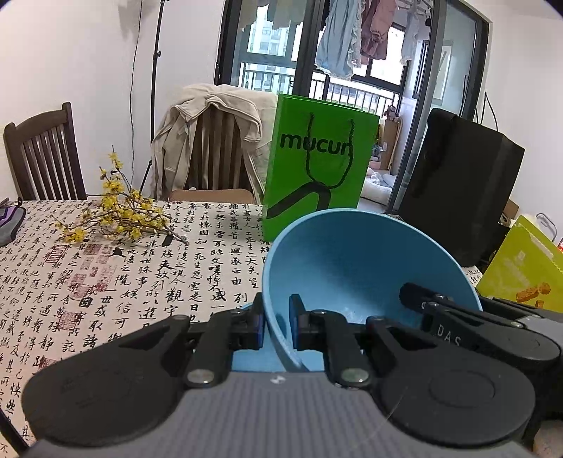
How much extra distance from the camera does point [328, 29] have compared with the green paper bag at [317, 166] (centimeters)?
Roughly 158 cm

How much extra distance from the camera does point [117, 88] have compared with the calligraphy-print tablecloth at [141, 282] (centimeters)?
Roughly 86 cm

How much extra distance from the camera does point [143, 139] have compared with the black bag at [457, 183] (centimeters)?
Roughly 102 cm

How much extra distance from the camera does point [471, 81] have compared with the large blue bowl at [352, 261] (centimeters)?
Roughly 155 cm

How much extra distance from the camera does point [378, 152] have compared with point [179, 176] (centimeters)?
Roughly 261 cm

I'd like the distance from the camera to point [367, 89]. (in centimeters)
Roughly 347 cm

